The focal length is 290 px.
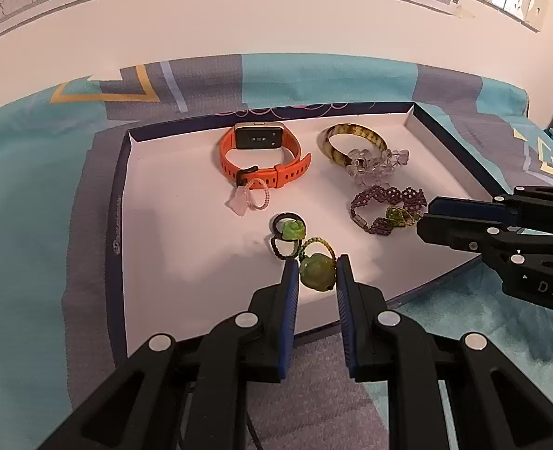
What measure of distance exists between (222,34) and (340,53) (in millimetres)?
153

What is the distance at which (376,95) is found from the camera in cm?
34.5

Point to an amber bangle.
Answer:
(352,140)

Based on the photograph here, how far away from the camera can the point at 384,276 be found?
174 millimetres

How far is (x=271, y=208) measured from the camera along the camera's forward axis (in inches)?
8.02

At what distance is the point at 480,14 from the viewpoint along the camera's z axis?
27.4cm

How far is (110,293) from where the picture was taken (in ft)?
0.415

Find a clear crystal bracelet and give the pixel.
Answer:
(372, 167)

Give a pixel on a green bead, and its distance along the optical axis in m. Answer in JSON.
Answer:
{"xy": [287, 231], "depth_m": 0.178}

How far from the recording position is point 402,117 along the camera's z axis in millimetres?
282

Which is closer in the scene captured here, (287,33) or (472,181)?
(472,181)

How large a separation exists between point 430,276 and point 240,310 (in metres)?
0.126

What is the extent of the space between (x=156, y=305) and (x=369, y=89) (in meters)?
0.351

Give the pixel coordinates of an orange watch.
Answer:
(262, 161)

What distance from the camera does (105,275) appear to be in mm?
130

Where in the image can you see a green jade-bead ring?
(316, 270)

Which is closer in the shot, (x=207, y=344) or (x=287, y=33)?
(x=207, y=344)

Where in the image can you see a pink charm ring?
(253, 197)

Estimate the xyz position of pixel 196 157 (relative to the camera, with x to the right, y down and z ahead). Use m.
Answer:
(-0.069, -0.055, 0.231)

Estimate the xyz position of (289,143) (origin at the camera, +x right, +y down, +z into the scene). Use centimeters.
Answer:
(1.0, -6.8, 23.3)

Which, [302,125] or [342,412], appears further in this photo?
[302,125]

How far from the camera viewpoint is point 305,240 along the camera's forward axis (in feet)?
0.617
